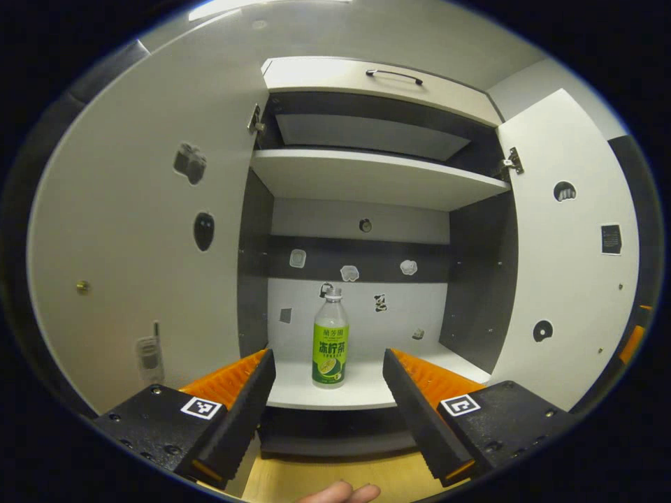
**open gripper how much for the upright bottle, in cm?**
5.7 cm

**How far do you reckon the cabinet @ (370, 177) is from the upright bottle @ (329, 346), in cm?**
33.8 cm

